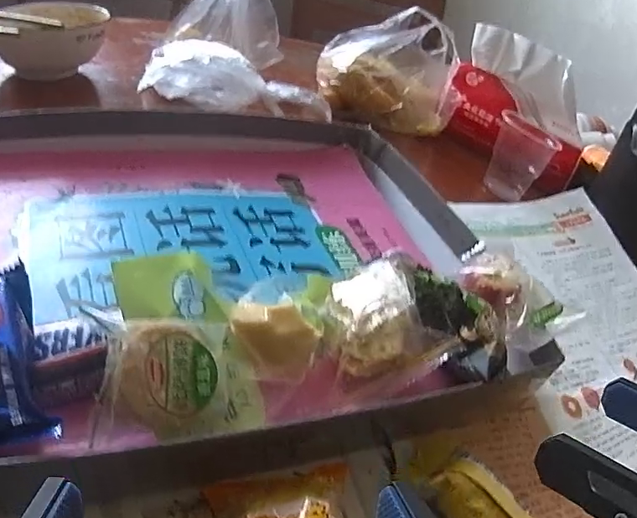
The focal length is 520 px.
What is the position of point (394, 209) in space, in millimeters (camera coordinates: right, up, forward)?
(51, 34, 347)

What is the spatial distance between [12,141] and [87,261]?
0.112m

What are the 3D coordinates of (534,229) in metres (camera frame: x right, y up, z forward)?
(0.196, 0.033, 0.443)

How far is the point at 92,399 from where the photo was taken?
0.167 m

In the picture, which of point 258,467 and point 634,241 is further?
point 634,241

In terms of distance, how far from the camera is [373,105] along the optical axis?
0.492 metres

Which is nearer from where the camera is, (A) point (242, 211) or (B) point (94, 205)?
(B) point (94, 205)

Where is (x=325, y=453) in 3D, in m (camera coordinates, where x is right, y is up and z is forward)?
(0.004, -0.074, 0.188)

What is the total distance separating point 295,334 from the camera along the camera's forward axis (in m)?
0.191

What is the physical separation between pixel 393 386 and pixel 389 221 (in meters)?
0.154

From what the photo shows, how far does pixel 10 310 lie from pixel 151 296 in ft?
0.171

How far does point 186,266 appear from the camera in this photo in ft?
0.632

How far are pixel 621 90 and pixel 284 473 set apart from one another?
40.11 inches

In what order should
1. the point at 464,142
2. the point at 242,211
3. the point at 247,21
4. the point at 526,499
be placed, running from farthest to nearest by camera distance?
1. the point at 464,142
2. the point at 247,21
3. the point at 242,211
4. the point at 526,499

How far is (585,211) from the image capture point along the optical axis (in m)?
0.476

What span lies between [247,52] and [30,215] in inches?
13.25

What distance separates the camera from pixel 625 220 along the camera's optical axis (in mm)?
458

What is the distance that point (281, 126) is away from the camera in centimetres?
35.5

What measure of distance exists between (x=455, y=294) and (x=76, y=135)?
23.5cm

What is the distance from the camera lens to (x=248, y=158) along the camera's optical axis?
0.344 m

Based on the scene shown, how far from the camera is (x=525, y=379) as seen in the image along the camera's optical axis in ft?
0.735

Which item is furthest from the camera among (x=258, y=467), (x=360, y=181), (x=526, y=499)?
(x=360, y=181)

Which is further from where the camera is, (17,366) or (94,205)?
(94,205)
